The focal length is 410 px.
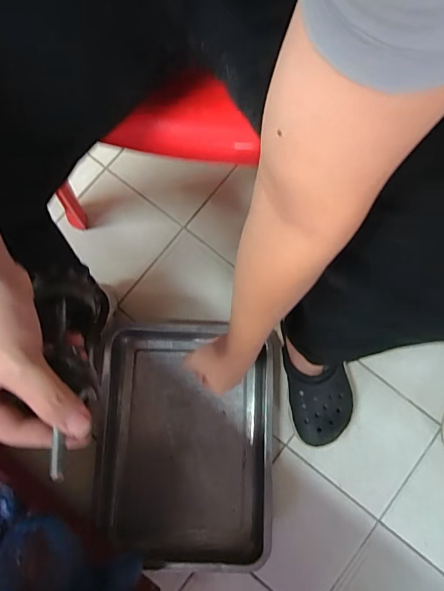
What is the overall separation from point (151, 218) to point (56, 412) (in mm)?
603

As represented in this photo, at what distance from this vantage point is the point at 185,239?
0.78 metres

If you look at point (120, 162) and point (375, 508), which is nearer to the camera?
point (375, 508)

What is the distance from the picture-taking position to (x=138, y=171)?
2.641 ft

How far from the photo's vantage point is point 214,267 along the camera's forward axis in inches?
30.51

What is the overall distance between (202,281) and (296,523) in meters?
0.45

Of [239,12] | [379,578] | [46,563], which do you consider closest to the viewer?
[239,12]

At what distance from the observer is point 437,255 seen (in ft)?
0.89

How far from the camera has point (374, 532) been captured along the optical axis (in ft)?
2.21

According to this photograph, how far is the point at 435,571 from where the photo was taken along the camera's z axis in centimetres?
65.9

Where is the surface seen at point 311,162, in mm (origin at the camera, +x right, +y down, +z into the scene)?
(47, -70, 213)

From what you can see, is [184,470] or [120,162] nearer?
[184,470]

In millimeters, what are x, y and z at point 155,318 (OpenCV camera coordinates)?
(-122, 43, 751)

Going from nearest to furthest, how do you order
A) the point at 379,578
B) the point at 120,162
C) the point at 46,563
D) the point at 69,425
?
1. the point at 69,425
2. the point at 46,563
3. the point at 379,578
4. the point at 120,162

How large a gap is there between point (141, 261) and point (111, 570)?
0.49 m

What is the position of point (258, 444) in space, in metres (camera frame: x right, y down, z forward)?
(0.063, 0.255, 0.695)

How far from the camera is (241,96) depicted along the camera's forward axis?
348 mm

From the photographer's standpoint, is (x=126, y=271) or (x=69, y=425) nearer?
(x=69, y=425)

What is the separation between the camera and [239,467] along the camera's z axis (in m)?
0.69

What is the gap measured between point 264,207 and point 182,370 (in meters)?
0.50

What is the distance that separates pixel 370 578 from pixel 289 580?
131 mm

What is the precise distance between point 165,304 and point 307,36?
615 millimetres

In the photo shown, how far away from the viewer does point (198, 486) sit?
69.9 centimetres
